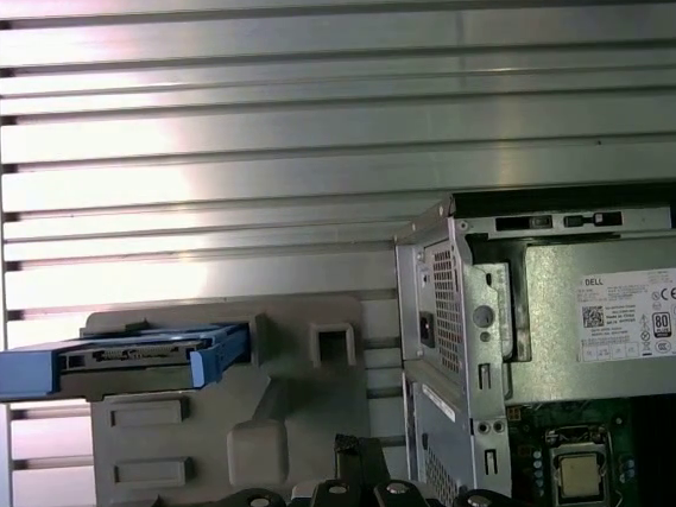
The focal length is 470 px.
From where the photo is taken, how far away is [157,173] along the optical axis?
1.260 feet

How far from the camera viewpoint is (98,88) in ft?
1.27

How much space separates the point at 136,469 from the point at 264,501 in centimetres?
30.8

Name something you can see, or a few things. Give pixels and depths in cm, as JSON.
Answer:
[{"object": "disk", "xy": [130, 361], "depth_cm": 22.1}]

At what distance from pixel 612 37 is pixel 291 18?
27.3 cm

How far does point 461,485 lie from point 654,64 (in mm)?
391

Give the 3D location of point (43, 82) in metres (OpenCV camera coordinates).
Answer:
(-0.243, -0.141, 0.386)

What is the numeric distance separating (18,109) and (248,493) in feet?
1.34

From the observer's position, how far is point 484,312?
0.691ft

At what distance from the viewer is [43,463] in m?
0.36

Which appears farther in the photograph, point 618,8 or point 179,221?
point 618,8

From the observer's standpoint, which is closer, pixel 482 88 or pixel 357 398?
pixel 357 398

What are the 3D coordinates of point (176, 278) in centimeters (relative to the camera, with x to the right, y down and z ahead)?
(-13.1, 2.0, 37.8)

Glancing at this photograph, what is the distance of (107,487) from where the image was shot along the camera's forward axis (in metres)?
0.35

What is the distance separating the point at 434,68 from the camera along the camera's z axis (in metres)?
0.40

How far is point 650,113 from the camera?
40.5cm

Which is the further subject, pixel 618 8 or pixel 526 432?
pixel 618 8

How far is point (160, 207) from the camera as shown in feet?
1.25
